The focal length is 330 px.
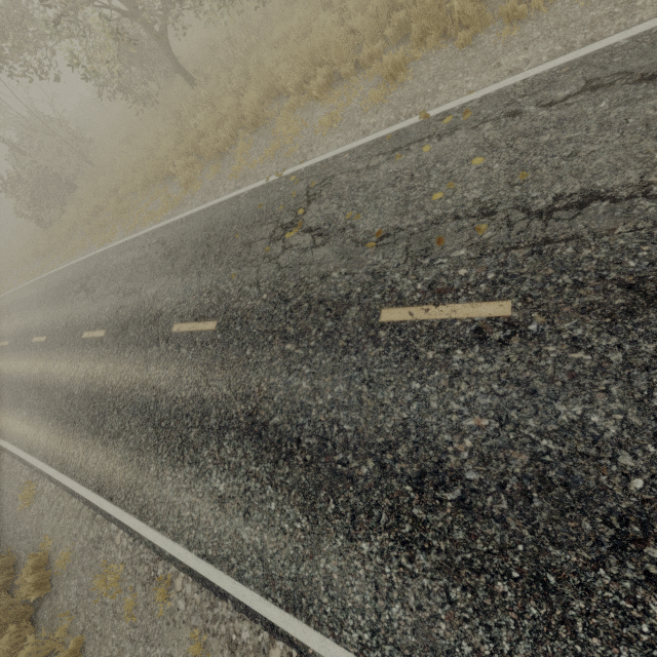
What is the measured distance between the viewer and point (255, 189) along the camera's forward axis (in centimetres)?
767

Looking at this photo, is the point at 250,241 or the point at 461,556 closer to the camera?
the point at 461,556

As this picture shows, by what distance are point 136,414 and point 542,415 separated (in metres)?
7.12

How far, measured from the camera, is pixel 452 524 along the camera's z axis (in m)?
3.08

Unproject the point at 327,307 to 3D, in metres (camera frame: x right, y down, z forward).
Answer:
(-0.01, -0.31, 4.88)

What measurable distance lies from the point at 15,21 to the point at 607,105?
50.8 ft

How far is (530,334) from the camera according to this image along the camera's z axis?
3256mm

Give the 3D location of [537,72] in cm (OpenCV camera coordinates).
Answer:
(286, -351, 450)

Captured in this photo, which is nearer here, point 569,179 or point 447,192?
point 569,179

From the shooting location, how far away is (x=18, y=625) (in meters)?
6.35

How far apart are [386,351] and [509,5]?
5872 millimetres

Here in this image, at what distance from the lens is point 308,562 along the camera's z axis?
374 centimetres

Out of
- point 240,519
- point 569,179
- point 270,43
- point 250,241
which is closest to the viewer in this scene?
point 569,179

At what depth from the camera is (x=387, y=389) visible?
389 cm

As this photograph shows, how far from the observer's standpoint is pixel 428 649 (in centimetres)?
288

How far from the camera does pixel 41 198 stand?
18.5m

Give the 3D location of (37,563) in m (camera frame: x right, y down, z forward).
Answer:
(-6.17, 4.98, 6.97)

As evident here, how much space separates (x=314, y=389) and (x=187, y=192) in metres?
8.64

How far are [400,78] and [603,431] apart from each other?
264 inches

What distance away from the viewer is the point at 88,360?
9086 mm

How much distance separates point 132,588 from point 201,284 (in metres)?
5.54

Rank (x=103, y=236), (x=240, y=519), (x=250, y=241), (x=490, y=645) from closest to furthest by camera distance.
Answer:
(x=490, y=645)
(x=240, y=519)
(x=250, y=241)
(x=103, y=236)

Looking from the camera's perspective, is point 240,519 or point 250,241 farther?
point 250,241
